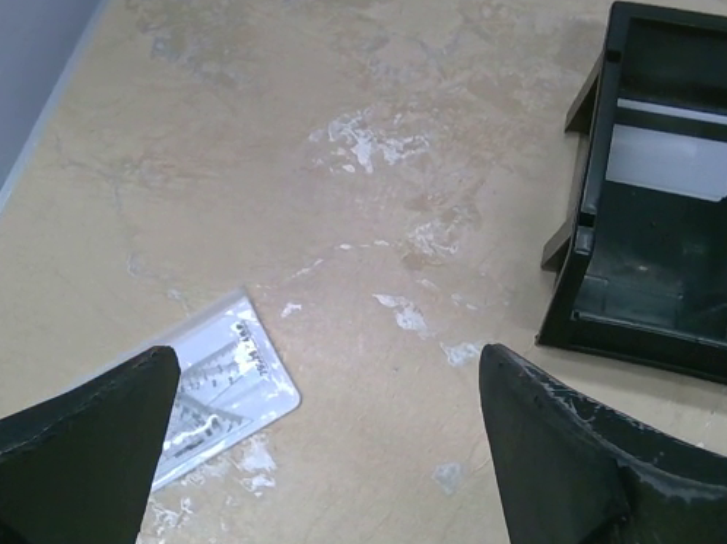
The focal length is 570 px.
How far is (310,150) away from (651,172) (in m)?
0.21

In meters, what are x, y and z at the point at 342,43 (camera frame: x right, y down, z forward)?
(-0.015, -0.159, 0.390)

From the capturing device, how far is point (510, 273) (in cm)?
34.4

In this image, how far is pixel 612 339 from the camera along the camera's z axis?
294 mm

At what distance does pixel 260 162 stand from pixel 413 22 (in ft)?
0.47

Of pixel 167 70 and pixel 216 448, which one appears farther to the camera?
pixel 167 70

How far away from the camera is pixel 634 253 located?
1.106ft

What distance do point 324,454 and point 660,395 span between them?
7.63 inches

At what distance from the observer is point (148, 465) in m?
0.12

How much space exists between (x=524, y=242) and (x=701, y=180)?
11.3 cm

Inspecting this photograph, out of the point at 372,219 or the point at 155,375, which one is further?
the point at 372,219

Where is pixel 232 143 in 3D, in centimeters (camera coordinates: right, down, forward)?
(-8.8, -8.6, 38.0)

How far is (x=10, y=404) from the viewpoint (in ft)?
1.16

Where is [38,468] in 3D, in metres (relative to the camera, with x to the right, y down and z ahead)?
(-0.047, 0.028, 0.081)

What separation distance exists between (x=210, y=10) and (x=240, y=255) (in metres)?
0.19

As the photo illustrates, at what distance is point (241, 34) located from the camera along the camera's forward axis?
0.40m

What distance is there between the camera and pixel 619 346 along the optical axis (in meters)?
0.30

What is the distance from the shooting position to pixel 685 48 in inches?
11.99

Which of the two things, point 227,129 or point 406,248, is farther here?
point 227,129

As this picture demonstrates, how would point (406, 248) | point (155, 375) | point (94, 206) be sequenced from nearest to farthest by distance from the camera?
point (155, 375), point (406, 248), point (94, 206)

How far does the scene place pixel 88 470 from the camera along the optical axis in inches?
3.81

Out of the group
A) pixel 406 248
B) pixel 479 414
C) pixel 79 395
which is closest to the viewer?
pixel 79 395

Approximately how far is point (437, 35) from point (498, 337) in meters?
0.21
